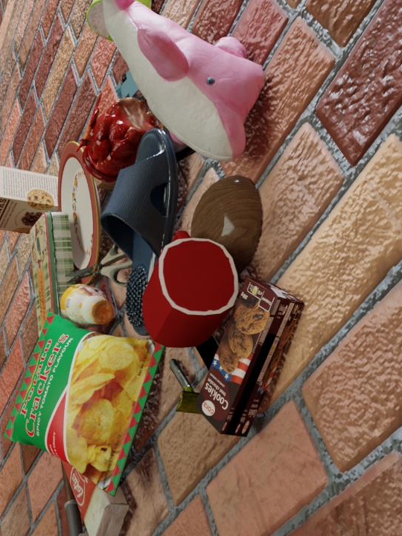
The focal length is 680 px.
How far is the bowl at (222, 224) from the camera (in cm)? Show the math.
Opposite edges: (237, 175), (237, 272)
Actual span parallel to the image plane ≈ 10.6 cm
Span in pixels = 272 − 175 = 97 px
Distance = focal length × actual span / span in pixels = 680 × 10.6 / 97 = 74.3 cm
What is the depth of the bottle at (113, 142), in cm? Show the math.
Opposite edges: (136, 97), (98, 179)
Actual span parallel to the image plane ≈ 12.6 cm
Span in pixels = √((136 − 98)² + (179 − 97)²) = 90 px
Distance = focal length × actual span / span in pixels = 680 × 12.6 / 90 = 95.2 cm
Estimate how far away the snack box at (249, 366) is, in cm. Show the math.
Opposite edges: (278, 287), (219, 432)
Actual span parallel to the image plane ≈ 14.9 cm
Span in pixels = √((278 − 219)² + (432 − 287)²) = 157 px
Distance = focal length × actual span / span in pixels = 680 × 14.9 / 157 = 64.5 cm
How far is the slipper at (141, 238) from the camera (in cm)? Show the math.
Opposite edges: (170, 139), (125, 309)
Actual span parallel to the image plane ≈ 22.4 cm
Span in pixels = √((170 − 125)² + (309 − 139)²) = 176 px
Distance = focal length × actual span / span in pixels = 680 × 22.4 / 176 = 86.5 cm
